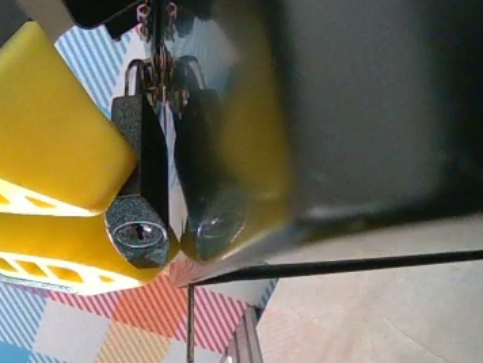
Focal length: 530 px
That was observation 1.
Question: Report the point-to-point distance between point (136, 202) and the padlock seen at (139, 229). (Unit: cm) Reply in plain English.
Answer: approx 0.9 cm

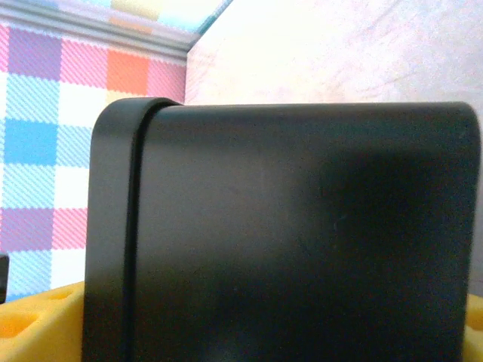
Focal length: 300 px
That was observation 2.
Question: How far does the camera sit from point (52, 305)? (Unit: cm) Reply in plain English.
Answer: Its depth is about 7.4 cm.

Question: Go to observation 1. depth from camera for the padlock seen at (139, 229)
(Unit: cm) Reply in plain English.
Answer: About 11.7 cm.

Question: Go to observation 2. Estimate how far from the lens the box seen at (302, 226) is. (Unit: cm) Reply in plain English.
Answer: The box seen at (302, 226) sits about 5.6 cm away.

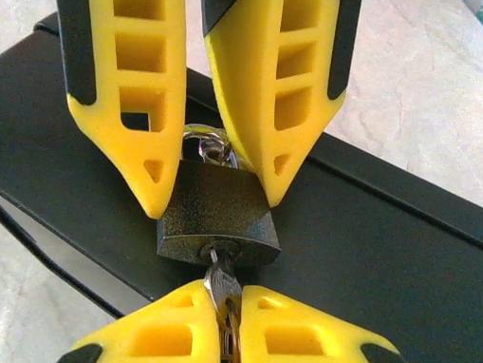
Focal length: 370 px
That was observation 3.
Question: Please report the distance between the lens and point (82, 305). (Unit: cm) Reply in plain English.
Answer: Around 26.9 cm.

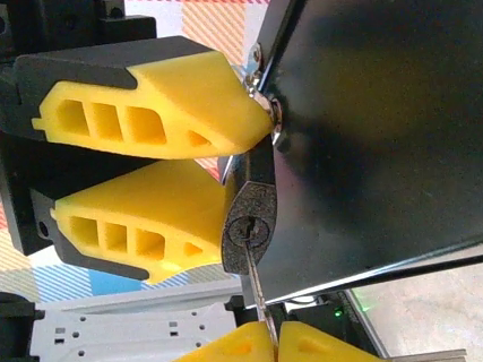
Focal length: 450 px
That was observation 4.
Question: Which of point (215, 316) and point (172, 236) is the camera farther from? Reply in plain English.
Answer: The farther one is point (215, 316).

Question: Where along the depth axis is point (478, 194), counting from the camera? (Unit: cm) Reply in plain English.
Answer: Depth: 6.0 cm.

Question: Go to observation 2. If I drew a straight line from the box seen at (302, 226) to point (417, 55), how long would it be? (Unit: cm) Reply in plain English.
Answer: I'd say 19.3 cm.

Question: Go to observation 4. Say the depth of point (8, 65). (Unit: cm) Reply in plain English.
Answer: The camera is 13.8 cm from point (8, 65).

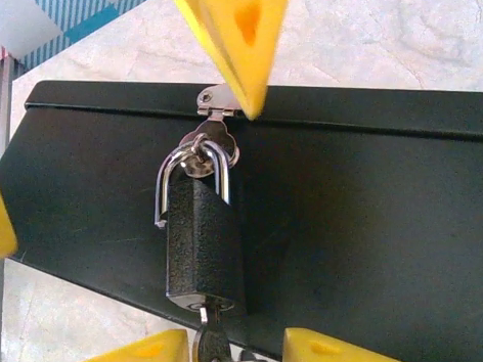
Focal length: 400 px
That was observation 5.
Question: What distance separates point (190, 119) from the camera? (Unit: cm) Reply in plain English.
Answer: It's roughly 15.2 cm from the lens.

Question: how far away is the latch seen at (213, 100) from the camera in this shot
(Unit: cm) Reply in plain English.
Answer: The depth is 14.6 cm.

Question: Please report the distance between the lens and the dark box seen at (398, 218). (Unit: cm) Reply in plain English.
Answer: Depth: 10.6 cm.

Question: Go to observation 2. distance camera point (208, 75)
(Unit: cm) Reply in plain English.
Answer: Approximately 53.4 cm.

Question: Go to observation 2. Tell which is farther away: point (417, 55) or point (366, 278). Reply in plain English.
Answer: That would be point (417, 55).

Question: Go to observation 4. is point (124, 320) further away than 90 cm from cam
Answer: no

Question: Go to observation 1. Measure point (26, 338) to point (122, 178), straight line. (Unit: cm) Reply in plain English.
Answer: 66.2 cm or so.

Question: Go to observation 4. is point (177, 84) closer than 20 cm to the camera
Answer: yes

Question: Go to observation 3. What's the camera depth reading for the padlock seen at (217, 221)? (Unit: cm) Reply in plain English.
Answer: I'd say 9.2 cm.

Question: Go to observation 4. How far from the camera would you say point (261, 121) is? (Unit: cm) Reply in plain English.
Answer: Roughly 12.8 cm.

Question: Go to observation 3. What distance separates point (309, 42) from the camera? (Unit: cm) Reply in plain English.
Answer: Approximately 9.3 cm.

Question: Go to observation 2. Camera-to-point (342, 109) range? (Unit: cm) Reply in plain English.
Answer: The depth is 5.6 cm.

